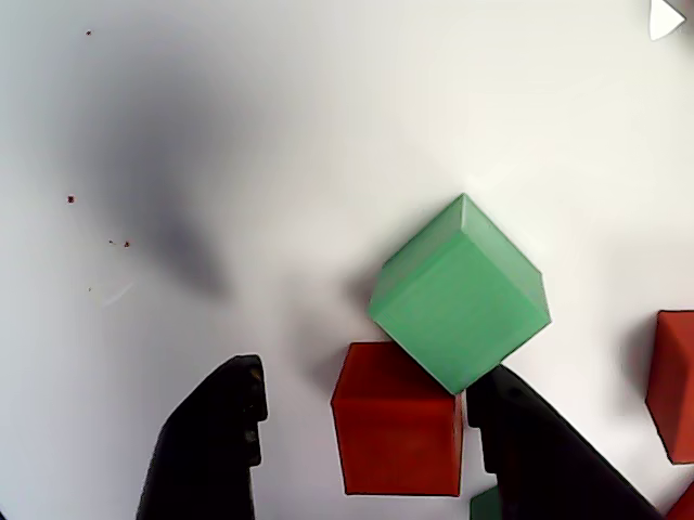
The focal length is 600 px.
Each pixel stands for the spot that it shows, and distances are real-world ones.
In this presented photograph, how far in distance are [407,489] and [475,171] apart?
0.05 meters

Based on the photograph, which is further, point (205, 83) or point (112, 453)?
point (112, 453)

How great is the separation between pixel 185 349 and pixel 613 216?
0.09m

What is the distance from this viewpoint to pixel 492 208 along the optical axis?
9.5 centimetres

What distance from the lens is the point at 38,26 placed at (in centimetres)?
9.5

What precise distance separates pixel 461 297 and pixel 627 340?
4.1cm

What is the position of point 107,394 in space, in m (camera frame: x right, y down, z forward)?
(-0.068, 0.033, 0.125)

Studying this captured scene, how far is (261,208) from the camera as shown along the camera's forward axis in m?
0.10

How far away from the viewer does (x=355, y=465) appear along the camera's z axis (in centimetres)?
9.5

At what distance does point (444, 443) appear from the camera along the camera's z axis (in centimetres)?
9.0

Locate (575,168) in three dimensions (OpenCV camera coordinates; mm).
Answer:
(30, -14, 91)

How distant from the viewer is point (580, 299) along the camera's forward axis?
9.9 cm

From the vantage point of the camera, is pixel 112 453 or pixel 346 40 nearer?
pixel 346 40

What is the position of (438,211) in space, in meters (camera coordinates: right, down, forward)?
(0.008, -0.007, 0.097)

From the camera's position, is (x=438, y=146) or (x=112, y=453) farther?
(x=112, y=453)

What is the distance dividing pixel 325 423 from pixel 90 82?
84 millimetres

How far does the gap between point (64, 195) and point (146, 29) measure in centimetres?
4.0

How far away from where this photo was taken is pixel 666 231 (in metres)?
0.09

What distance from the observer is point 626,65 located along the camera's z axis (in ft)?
0.28

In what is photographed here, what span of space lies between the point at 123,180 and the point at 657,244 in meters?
0.10

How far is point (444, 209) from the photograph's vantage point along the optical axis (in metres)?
0.10
